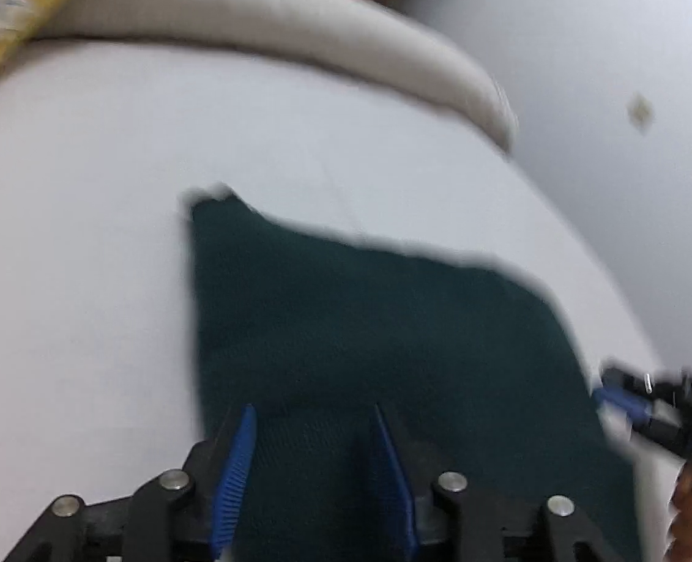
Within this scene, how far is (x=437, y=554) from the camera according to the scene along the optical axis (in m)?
0.060

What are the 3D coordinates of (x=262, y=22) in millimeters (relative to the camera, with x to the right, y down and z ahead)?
(-117, -404, 466)

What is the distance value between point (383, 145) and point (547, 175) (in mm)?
1112

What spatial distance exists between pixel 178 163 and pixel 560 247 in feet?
1.629

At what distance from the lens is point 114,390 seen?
0.139 m

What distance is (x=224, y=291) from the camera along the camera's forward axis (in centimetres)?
17.9

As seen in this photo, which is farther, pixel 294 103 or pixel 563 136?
pixel 563 136

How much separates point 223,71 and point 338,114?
0.171 meters

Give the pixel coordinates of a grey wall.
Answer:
(647, 72)

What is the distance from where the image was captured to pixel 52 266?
161mm

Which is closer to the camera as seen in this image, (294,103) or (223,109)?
(223,109)

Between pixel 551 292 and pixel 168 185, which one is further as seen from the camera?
pixel 551 292

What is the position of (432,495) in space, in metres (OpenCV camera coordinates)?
(0.020, 0.047, 0.071)

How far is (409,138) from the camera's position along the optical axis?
493 mm

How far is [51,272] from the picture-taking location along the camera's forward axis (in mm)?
159

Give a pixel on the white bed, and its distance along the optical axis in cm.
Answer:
(4, 318), 12.9 cm

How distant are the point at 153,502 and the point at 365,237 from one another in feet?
0.818

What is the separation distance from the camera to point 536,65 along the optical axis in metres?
1.197

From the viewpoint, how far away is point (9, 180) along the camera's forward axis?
18.2 cm

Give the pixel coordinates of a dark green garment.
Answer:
(371,355)

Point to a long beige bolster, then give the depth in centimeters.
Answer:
(278, 29), 48.4 centimeters
